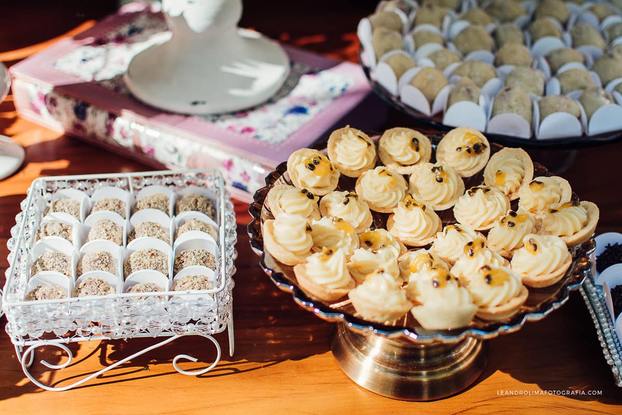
Tell me the distance from the viewpoint to the white paper candy cup located at (150, 244). Give it in cm.
Answer:
78.3 centimeters
Would you say the mini tart with cream located at (441, 300) lies more than 100 centimeters from where the camera is?
Answer:
no
For this image, is the piped white cream swirl located at (540, 255) less than 30 centimeters away from the camera?
Answer:
no
What depth does the camera see the spot at (487, 275) at (cm)?
Answer:
67.9 centimeters
Which has more distance from the camera: the spot at (508, 97) or the spot at (223, 267)?
Answer:
the spot at (508, 97)
Taking 61 centimeters as the threshold, is the spot at (610, 317) beyond it from the camera?
Answer:
yes
Measure how far the spot at (223, 267) and the spot at (610, 317) are from each other. Give it in cm.
Answer:
31.8 centimeters
The piped white cream swirl located at (540, 255) from the white paper candy cup located at (150, 244), distance (cm)?
Answer:
31.0 centimeters
